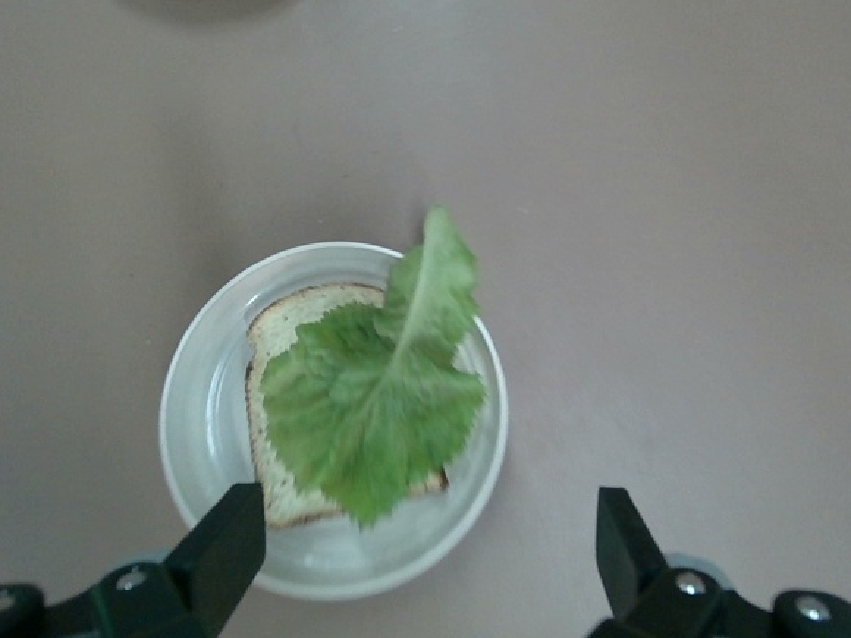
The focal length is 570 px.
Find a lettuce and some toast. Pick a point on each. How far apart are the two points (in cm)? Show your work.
Lettuce: pixel (370, 408), depth ≈ 32.3 cm
Toast: pixel (272, 332), depth ≈ 34.6 cm
Gap in the image plane ≈ 7.7 cm
Depth gap = 34.6 - 32.3 = 2.3 cm
Straight-line distance = √(gap in the image plane² + depth gap²) = √(7.7² + 2.3²) = 8.0 cm
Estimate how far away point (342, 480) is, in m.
0.320
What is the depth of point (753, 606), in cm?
10.6
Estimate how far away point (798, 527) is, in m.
0.340
